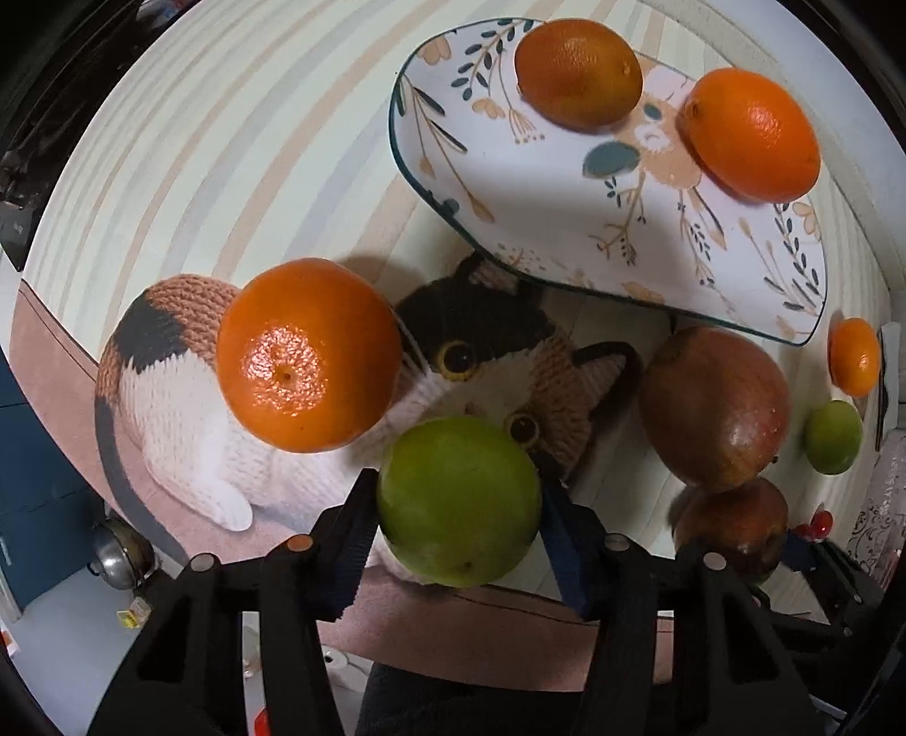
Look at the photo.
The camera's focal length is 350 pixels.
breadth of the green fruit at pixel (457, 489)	4.9 cm
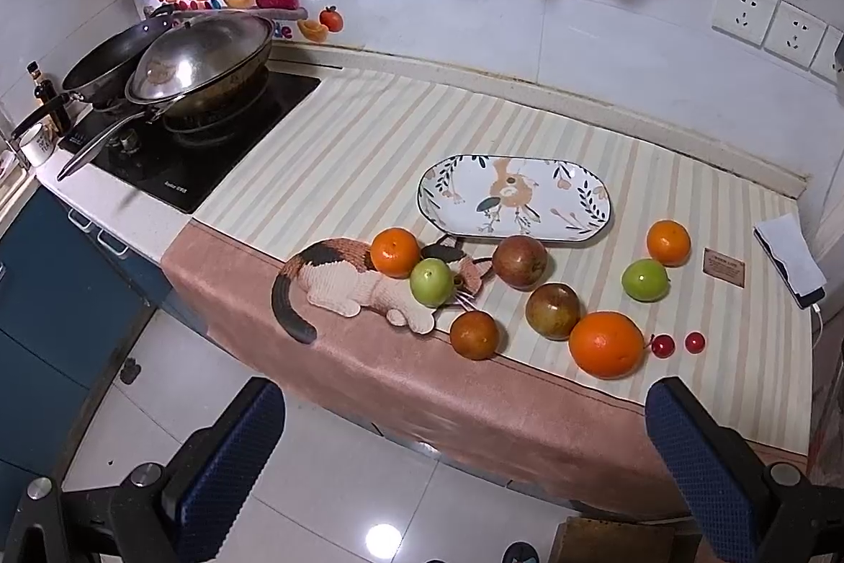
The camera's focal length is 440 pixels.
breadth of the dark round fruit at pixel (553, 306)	6.1 cm
